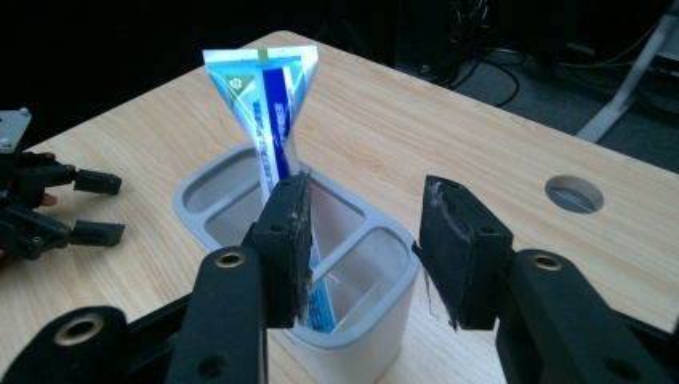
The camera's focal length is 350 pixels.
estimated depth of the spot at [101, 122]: 47.2 cm
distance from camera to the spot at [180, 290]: 29.6 cm
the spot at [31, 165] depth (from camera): 32.0 cm
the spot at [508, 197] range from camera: 33.2 cm
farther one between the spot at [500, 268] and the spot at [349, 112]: The spot at [349, 112]
